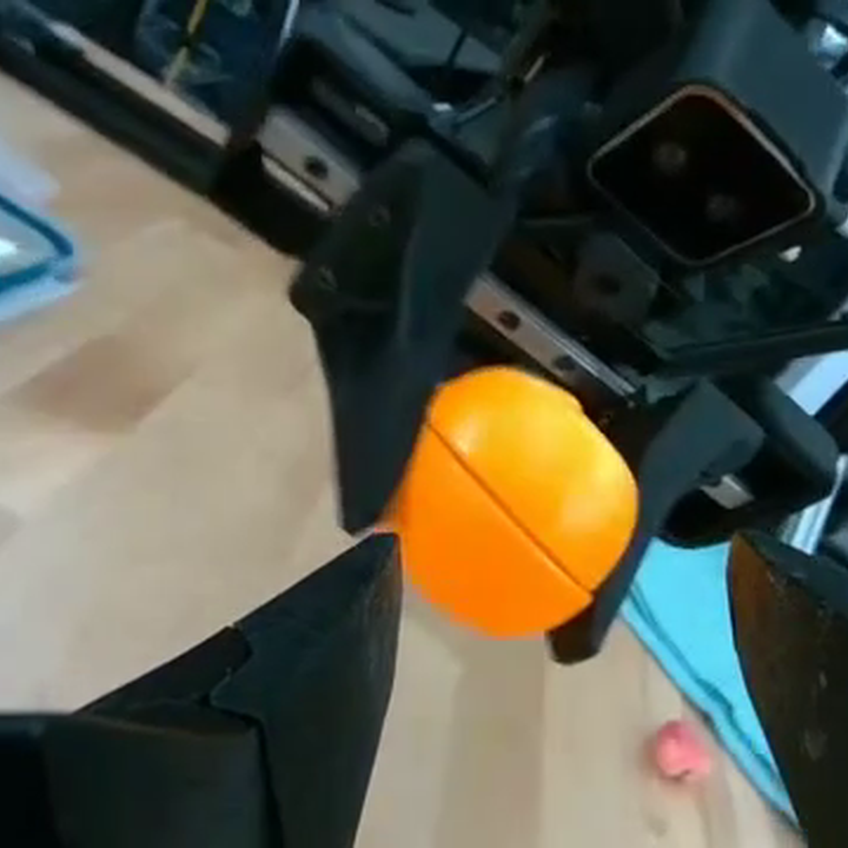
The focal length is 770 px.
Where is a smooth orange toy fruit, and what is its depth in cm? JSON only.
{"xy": [512, 519], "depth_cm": 14.6}
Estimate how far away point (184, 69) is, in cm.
217.2
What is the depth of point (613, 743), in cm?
37.8
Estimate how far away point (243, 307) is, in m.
0.500
